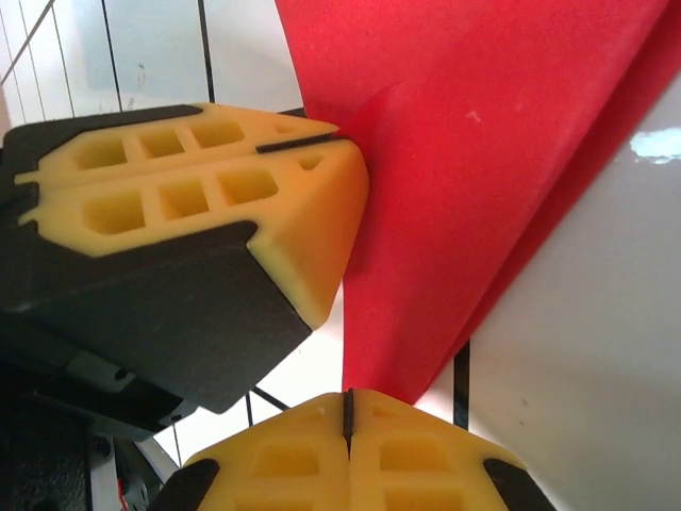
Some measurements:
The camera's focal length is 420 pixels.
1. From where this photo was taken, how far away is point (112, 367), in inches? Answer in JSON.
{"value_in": 3.1}
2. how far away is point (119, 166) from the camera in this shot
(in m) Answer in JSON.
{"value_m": 0.080}
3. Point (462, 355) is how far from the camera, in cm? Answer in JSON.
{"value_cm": 9.3}
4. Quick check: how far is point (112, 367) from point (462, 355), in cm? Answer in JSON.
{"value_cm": 7.2}
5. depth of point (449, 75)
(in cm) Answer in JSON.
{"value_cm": 7.9}
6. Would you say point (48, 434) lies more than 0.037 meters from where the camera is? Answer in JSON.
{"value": true}
